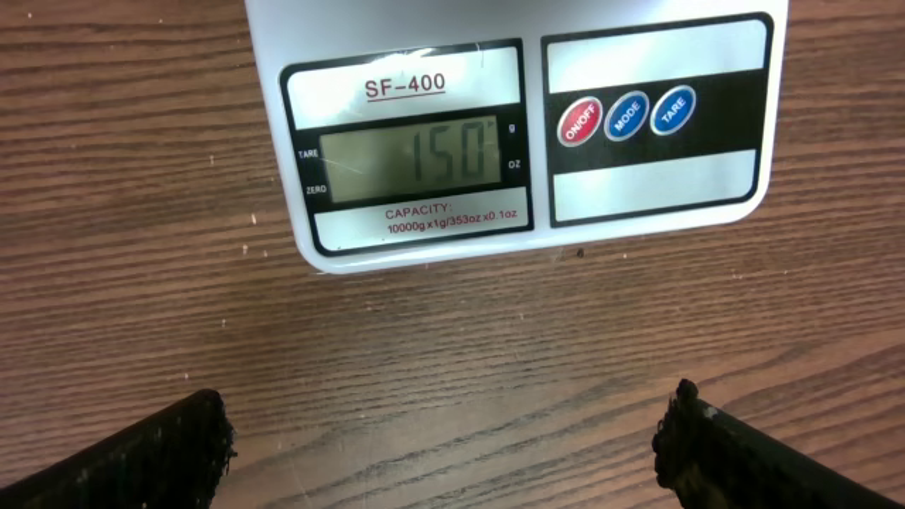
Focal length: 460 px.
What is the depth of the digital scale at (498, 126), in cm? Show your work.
Actual size: about 15.1 cm
Edges: (273, 136), (774, 136)
Apparent size = 774 - 273 = 501 px
Depth = focal length * actual size / apparent size = 460 * 15.1 / 501 = 13.9 cm
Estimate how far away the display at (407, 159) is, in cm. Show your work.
Actual size: about 5.1 cm
Edges: (327, 169), (499, 149)
Apparent size = sqrt((499 - 327)^2 + (169 - 149)^2) = 173 px
Depth = focal length * actual size / apparent size = 460 * 5.1 / 173 = 13.6 cm
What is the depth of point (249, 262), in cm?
15.6
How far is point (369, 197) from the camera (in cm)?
13.8
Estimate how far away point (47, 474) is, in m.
0.061
